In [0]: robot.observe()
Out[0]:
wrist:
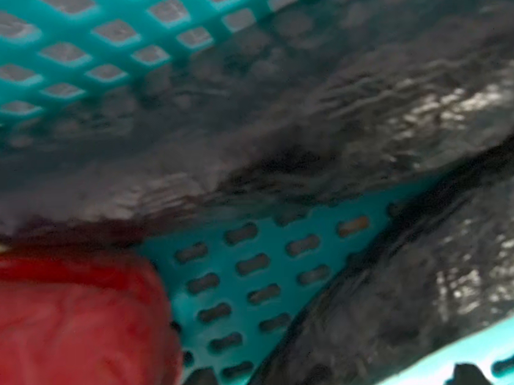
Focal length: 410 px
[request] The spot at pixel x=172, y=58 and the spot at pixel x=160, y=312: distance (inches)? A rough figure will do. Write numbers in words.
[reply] two inches
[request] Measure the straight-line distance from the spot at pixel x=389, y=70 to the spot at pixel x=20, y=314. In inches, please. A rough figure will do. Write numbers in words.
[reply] three inches
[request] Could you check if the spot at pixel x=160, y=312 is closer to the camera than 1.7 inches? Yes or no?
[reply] no
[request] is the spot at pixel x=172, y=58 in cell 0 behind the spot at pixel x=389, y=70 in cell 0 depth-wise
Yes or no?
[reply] yes
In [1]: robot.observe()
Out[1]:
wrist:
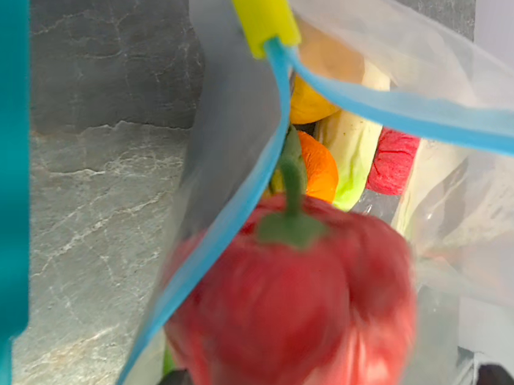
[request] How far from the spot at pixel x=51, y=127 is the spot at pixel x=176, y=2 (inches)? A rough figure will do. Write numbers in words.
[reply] four inches
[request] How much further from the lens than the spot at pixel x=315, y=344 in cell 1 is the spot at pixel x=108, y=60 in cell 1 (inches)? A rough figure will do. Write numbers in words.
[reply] four inches
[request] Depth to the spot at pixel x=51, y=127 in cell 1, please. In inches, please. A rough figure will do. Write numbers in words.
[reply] eight inches
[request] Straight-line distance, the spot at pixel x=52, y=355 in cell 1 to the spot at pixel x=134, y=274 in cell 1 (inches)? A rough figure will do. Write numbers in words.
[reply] two inches
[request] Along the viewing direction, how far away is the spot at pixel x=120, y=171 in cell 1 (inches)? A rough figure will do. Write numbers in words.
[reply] nine inches
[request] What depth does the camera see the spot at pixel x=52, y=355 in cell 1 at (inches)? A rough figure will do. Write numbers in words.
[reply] nine inches
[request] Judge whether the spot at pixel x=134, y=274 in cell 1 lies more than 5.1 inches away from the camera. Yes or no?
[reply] yes
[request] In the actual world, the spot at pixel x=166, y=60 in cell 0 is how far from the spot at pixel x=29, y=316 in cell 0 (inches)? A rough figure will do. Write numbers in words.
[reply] two inches
